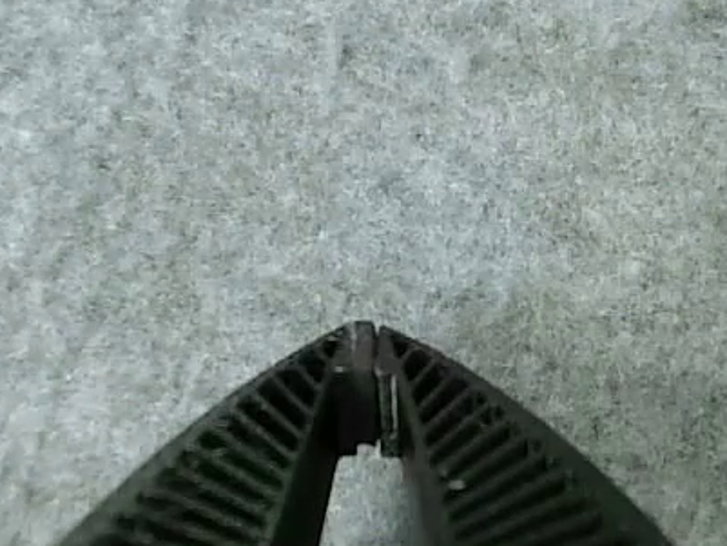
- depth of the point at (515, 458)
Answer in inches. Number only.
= 3.9
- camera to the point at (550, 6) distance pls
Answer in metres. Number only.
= 0.165
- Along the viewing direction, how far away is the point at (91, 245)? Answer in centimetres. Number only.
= 16.1
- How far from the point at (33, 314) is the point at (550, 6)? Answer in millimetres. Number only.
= 118
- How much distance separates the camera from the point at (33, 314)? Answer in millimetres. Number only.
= 159
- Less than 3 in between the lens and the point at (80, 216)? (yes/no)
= No.
